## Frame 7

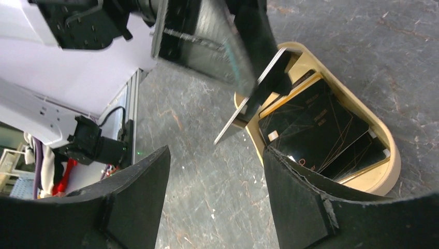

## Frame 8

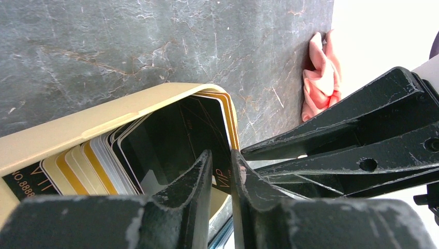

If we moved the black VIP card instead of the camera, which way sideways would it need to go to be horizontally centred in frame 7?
Left.
